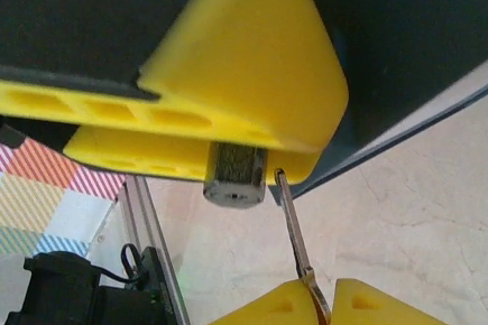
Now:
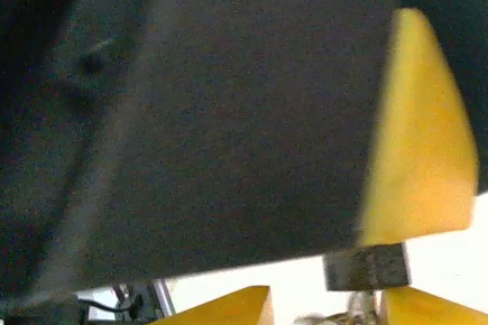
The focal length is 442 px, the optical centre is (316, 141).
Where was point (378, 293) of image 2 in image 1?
on the gripper
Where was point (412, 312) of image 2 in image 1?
on the gripper
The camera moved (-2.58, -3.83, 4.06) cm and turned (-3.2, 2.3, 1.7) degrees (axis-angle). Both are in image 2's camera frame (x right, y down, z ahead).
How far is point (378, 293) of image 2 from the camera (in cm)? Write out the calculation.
Match in image 1: it moves with the camera, so can't triangulate
Estimated depth ~ 8.6 cm
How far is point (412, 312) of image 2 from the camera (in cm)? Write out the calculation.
Match in image 1: it moves with the camera, so can't triangulate
Estimated depth ~ 7.6 cm
